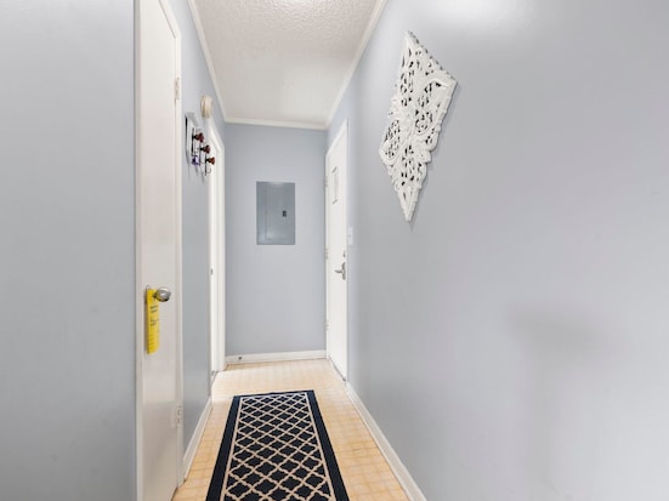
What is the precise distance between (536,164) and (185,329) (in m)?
1.66

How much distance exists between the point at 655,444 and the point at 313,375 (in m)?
2.78

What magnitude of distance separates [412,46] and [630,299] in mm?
1272

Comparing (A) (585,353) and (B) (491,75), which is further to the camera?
(B) (491,75)

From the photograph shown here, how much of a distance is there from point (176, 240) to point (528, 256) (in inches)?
55.7

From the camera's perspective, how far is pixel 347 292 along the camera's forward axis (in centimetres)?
271

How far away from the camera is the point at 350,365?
2.68 meters

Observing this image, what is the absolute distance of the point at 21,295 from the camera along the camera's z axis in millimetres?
624

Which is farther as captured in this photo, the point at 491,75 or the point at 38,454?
the point at 491,75

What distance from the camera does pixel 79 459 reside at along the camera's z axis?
0.79 meters

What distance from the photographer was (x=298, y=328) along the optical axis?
11.9 feet

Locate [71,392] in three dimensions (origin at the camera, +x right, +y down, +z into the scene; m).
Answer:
(-0.55, 0.30, 0.76)

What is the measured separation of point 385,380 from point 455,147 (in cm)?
128

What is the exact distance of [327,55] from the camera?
243 centimetres

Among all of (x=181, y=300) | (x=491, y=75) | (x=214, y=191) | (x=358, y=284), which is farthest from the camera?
(x=214, y=191)

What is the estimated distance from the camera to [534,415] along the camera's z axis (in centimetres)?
82

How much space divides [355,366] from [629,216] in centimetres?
218

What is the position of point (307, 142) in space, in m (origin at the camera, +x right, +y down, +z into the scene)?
(-0.27, -1.12, 3.65)

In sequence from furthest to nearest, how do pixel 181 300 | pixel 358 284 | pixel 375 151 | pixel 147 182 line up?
1. pixel 358 284
2. pixel 375 151
3. pixel 181 300
4. pixel 147 182

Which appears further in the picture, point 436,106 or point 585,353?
point 436,106

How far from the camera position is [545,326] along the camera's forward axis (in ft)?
2.57

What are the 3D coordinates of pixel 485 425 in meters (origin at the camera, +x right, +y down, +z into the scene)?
(0.44, 0.51, 1.01)

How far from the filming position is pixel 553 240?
2.49 ft
